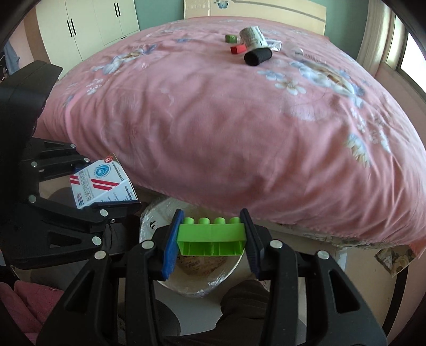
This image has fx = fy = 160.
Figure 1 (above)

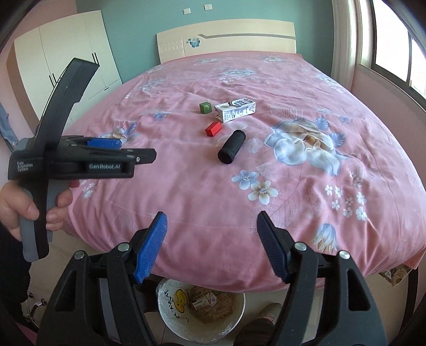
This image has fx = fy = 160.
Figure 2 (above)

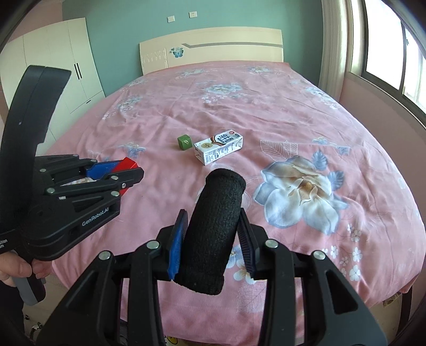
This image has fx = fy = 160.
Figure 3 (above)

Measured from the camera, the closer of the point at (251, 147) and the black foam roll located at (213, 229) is the black foam roll located at (213, 229).
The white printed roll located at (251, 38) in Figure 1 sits 248mm from the camera.
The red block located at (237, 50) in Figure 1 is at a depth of 313mm.
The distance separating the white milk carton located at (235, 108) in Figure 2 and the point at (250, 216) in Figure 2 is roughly 315mm.
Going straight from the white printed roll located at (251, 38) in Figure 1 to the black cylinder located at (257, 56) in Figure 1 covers 77mm.
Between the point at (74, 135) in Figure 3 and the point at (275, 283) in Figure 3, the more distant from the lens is the point at (74, 135) in Figure 3.
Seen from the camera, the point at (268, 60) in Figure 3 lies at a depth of 1536mm.
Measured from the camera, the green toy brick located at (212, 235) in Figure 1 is 95mm away.
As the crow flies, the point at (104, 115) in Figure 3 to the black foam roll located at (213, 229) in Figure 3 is 1059mm.
